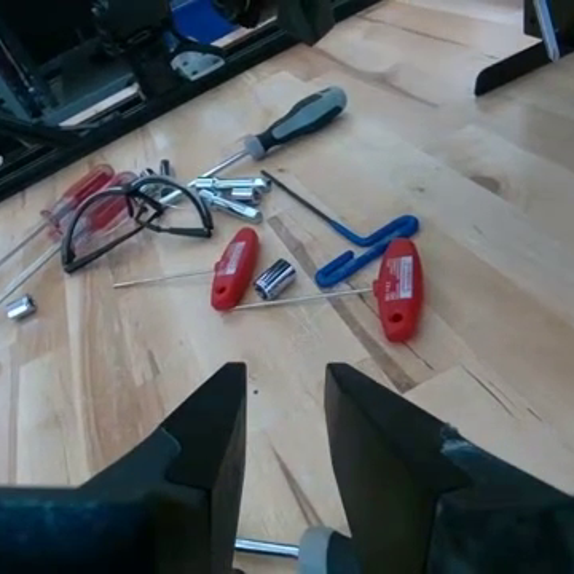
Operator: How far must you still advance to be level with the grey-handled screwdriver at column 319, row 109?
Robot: 0.398 m.
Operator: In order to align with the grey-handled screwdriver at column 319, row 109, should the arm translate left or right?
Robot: Right.
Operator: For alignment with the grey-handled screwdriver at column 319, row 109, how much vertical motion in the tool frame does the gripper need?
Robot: 0.045 m up.
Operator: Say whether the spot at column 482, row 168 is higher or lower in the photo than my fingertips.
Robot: Higher.
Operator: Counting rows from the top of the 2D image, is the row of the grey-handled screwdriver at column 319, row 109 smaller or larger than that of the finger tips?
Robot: Smaller.
